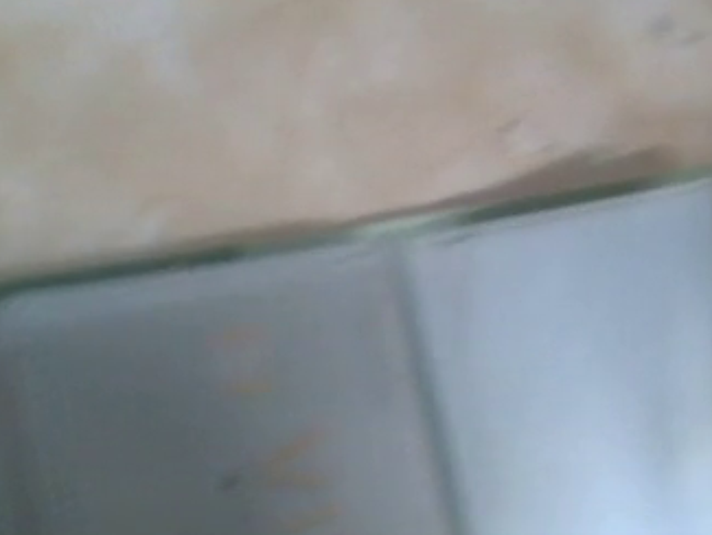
What depth would a depth sensor at the camera report for the point at x=649, y=185 (meters)? 0.185
Range to the point at x=136, y=244 (meters)? 0.149
How far from the point at x=487, y=126 is the point at x=511, y=27 (meters)? 0.024
